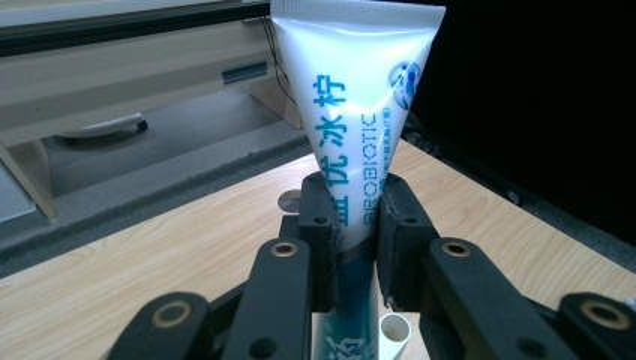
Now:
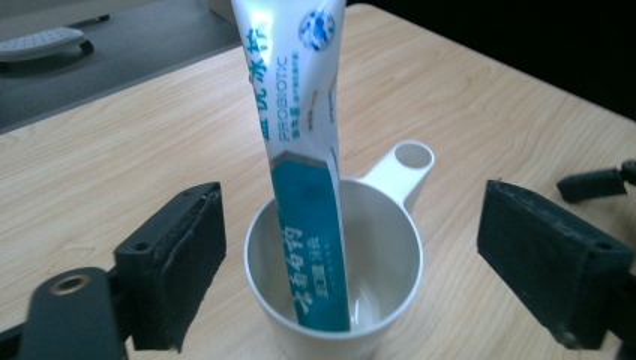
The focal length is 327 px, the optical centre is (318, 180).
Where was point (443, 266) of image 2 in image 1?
out of view
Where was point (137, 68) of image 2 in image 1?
[182, 145]
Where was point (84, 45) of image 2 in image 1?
[141, 124]
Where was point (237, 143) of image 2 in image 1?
hidden
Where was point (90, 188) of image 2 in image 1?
[144, 302]
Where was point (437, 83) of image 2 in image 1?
[438, 213]
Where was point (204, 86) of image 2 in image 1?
[241, 207]
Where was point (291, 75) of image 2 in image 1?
moved
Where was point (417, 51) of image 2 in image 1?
[423, 179]
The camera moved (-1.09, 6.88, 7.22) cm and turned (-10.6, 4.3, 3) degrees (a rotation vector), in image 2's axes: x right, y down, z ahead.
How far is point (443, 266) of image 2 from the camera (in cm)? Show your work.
In image 1: out of view, so can't triangulate
Depth ≈ 23.8 cm
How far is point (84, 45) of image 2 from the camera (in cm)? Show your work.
In image 1: (141, 124)
Lens distortion: small
Corrected for the turn = (141, 124) rotated by (10.6, -4.3, -3) degrees = (93, 66)
Shift in y = 66 - 45 = 21 px
Pixels from centre = 66 - 180 = -114 px
Depth = (focal length * move down - pixels from centre * move ahead) / shift = (327 * 6.88 - (-114) * 7.22) / 21 = (2249.76 - (-823.08)) / 21 = 3072.84 / 21 = 146.3 cm
